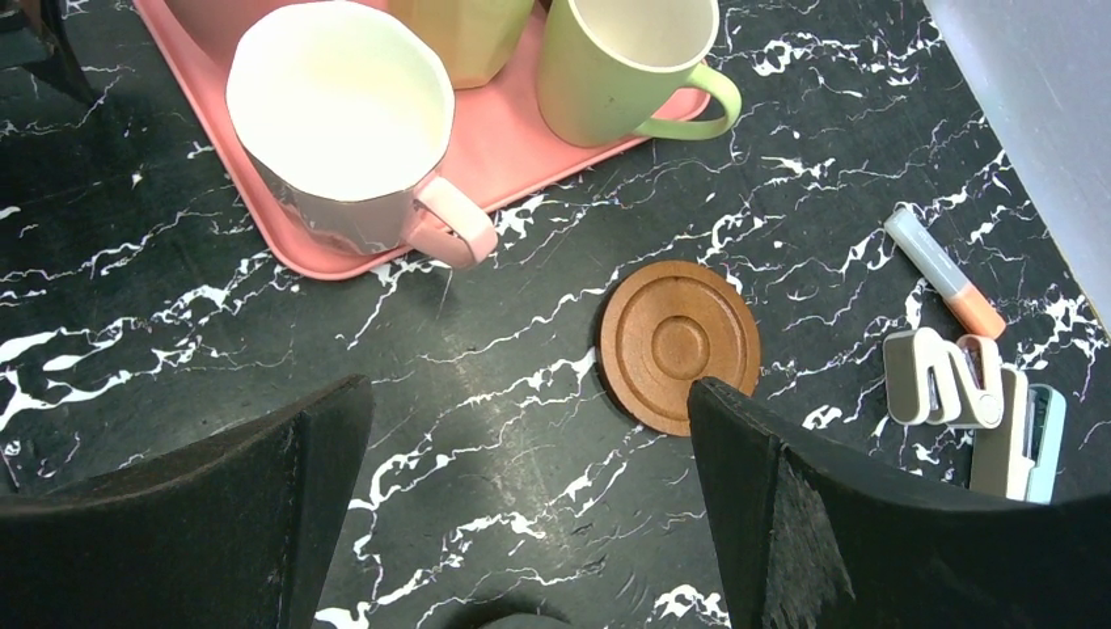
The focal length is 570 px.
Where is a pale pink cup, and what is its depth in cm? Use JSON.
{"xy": [341, 97], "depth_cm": 22.6}
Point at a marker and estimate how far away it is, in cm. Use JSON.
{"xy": [974, 311], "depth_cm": 41.3}
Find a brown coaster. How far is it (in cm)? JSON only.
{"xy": [680, 337], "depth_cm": 35.8}
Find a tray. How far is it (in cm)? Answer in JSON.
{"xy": [507, 157], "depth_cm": 35.1}
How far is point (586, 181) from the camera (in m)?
0.37
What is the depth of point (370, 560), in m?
0.29
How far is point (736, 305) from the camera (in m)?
0.37
